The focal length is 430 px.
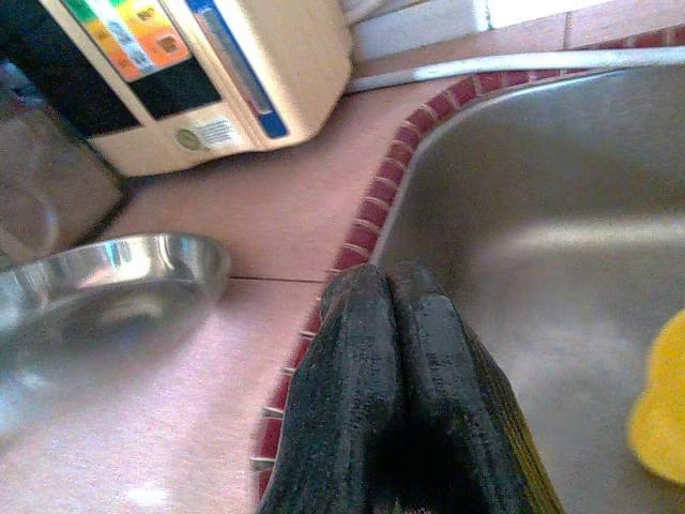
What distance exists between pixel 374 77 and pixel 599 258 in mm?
229

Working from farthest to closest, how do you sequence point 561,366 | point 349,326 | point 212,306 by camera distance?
point 561,366, point 212,306, point 349,326

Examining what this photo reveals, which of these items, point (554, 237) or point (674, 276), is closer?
point (674, 276)

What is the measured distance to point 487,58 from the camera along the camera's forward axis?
0.297m

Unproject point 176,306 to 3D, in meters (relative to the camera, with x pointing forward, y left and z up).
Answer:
(0.259, 0.101, -0.033)

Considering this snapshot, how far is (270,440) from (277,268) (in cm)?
10.0

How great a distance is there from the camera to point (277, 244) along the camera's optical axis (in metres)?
0.263

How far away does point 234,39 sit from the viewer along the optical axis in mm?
249

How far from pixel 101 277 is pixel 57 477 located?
13.5 cm

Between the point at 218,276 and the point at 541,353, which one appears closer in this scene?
the point at 218,276

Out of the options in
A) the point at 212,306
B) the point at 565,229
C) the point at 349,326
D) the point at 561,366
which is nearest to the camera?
the point at 349,326

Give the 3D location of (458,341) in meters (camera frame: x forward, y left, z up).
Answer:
(0.065, -0.018, -0.014)

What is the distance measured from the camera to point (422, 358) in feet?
0.209

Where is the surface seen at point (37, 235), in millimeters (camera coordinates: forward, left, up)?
(335, 240, 14)

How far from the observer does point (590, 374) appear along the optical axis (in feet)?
0.940

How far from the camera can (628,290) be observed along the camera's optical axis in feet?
1.014

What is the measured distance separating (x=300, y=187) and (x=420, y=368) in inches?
9.55

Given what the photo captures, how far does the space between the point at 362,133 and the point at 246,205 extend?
98 millimetres

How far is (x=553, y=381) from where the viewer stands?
0.292 m

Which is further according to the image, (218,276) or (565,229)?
(565,229)

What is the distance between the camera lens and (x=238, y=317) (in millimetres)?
233

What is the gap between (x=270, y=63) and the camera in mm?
259

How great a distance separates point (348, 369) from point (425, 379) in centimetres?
1.1
